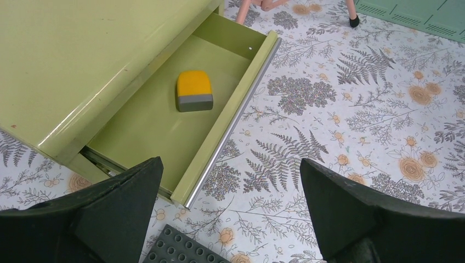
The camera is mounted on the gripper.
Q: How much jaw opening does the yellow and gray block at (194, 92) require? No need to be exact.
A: 44 millimeters
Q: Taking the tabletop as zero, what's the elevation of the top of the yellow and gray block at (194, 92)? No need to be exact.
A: 102 millimeters
